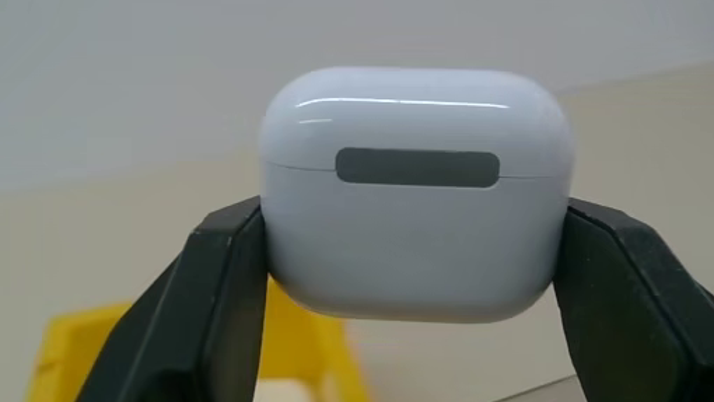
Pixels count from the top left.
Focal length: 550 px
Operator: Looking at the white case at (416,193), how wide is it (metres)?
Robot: My estimate is 0.048 m.
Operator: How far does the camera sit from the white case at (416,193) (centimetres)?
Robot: 8.4 cm from the camera.
